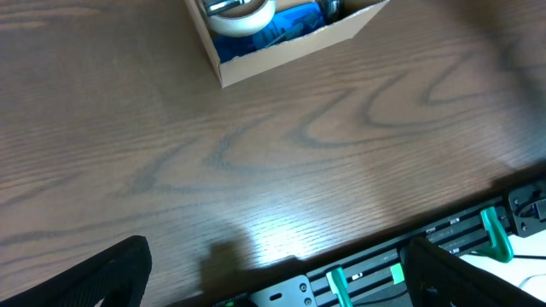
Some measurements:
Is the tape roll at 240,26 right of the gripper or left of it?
The tape roll at 240,26? left.
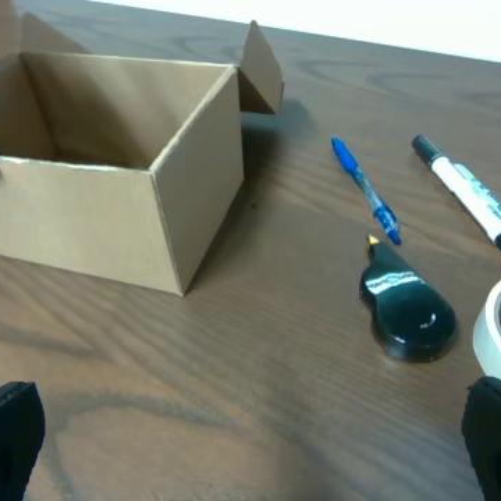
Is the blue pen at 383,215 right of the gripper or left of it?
The blue pen at 383,215? right.
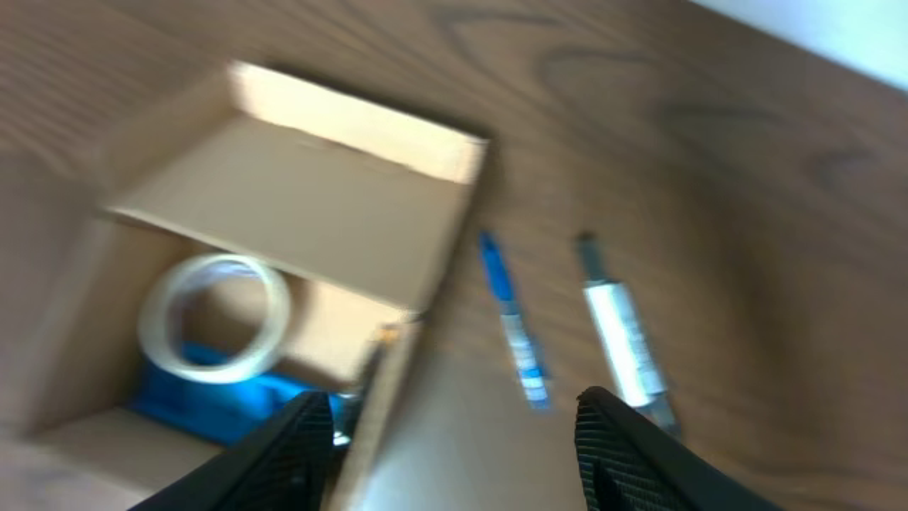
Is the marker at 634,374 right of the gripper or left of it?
The marker at 634,374? right.
